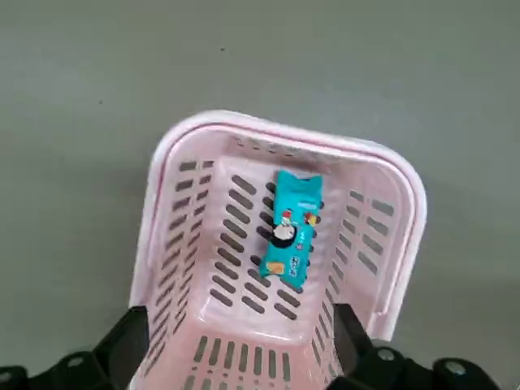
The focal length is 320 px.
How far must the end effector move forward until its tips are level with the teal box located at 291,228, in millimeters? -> 188
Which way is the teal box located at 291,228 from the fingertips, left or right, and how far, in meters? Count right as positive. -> 0.041
